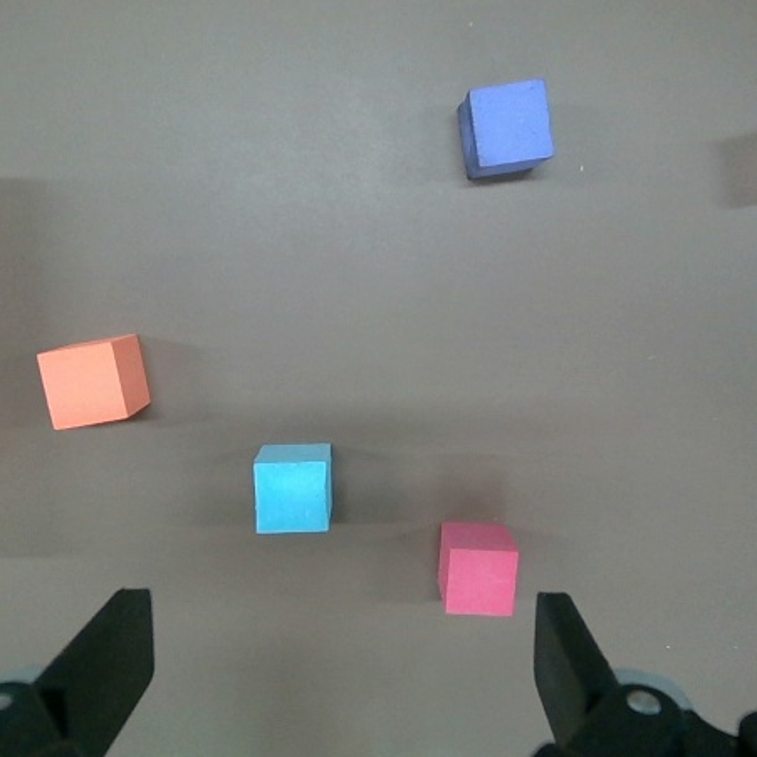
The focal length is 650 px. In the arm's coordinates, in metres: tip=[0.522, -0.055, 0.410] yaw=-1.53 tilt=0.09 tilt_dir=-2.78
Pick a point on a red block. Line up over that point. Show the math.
Red block: pixel (477, 554)
Where the gripper would land: (363, 352)
Gap right in the image: about 0.091 m
Gap up in the image: about -0.164 m
Image right, in the arm's axes = (cos(yaw), sin(yaw)) = (cos(-1.53), sin(-1.53)) = (0.041, -0.999)
Image up, in the arm's axes = (-sin(yaw), cos(yaw)) = (0.999, 0.041)
Move = gap right * image right + gap up * image up = 0.091 * (0.041, -0.999) + (-0.164) * (0.999, 0.041) = (-0.160, -0.098) m
Target = tip + move = (0.522, -0.055) + (-0.160, -0.098) = (0.362, -0.153) m
Distance to move = sqrt((-0.160)^2 + (-0.098)^2) = 0.188 m
Lined up already (within 0.02 m)? 0.188 >= 0.02, so no
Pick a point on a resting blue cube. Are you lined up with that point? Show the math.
Resting blue cube: pixel (504, 120)
Where the gripper would land: (363, 352)
Gap right in the image: about 0.113 m
Gap up in the image: about 0.185 m
Image right, in the arm's axes = (cos(yaw), sin(yaw)) = (cos(-1.53), sin(-1.53)) = (0.041, -0.999)
Image up, in the arm's axes = (-sin(yaw), cos(yaw)) = (0.999, 0.041)
Move = gap right * image right + gap up * image up = 0.113 * (0.041, -0.999) + 0.185 * (0.999, 0.041) = (0.189, -0.105) m
Target = tip + move = (0.522, -0.055) + (0.189, -0.105) = (0.711, -0.160) m
Distance to move = sqrt(0.189^2 + (-0.105)^2) = 0.216 m
Lined up (within 0.02 m)? 0.216 >= 0.02, so no
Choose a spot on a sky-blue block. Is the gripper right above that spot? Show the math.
Sky-blue block: pixel (291, 472)
Where the gripper would land: (363, 352)
Gap right in the image: about -0.060 m
Gap up in the image: about -0.087 m
Image right, in the arm's axes = (cos(yaw), sin(yaw)) = (cos(-1.53), sin(-1.53)) = (0.041, -0.999)
Image up, in the arm's axes = (-sin(yaw), cos(yaw)) = (0.999, 0.041)
Move = gap right * image right + gap up * image up = -0.060 * (0.041, -0.999) + (-0.087) * (0.999, 0.041) = (-0.089, 0.056) m
Target = tip + move = (0.522, -0.055) + (-0.089, 0.056) = (0.433, 0.001) m
Distance to move = sqrt((-0.089)^2 + 0.056^2) = 0.105 m
Lined up (within 0.02 m)? 0.105 >= 0.02, so no
